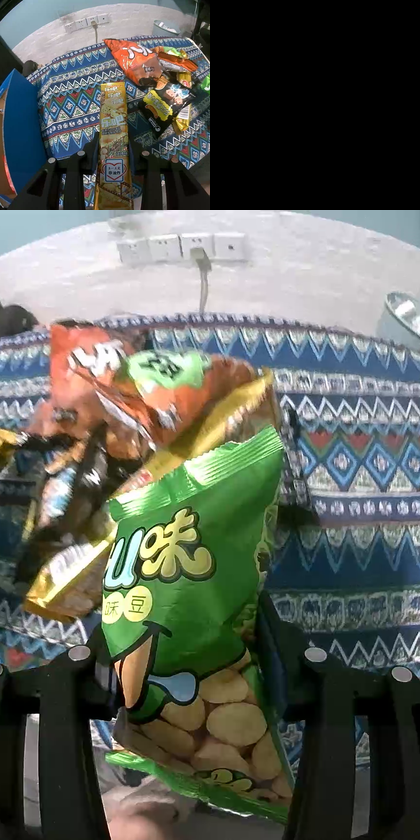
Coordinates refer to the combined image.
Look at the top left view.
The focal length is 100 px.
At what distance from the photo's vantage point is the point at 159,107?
0.518 feet

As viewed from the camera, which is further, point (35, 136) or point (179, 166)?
point (35, 136)

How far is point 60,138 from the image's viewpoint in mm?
175

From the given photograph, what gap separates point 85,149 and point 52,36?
84.9 cm

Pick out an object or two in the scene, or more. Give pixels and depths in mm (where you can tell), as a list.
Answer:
- orange chip bag (134, 60): 188 mm
- long gold snack pack (114, 116): 118 mm
- black snack bag (166, 103): 149 mm
- blue cardboard box (21, 123)
- grey bin (166, 29)
- patterned tablecloth (74, 97): 217 mm

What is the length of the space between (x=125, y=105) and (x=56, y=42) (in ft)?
2.740

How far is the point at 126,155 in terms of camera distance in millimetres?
85

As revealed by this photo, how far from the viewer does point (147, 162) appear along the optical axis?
63 millimetres

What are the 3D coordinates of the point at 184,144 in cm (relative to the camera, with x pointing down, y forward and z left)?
(8.2, 14.3, -16.5)

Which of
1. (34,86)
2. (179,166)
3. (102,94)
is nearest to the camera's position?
(179,166)

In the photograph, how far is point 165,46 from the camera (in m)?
0.257

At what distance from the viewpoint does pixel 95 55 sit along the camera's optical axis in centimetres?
25.8

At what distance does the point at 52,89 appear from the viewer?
0.217 meters

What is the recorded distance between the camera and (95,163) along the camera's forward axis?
0.249 ft

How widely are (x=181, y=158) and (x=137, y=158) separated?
0.147 meters

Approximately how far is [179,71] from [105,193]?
24.0cm

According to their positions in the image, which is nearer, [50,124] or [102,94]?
[102,94]

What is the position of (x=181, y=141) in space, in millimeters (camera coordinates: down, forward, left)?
(76, 150, -159)
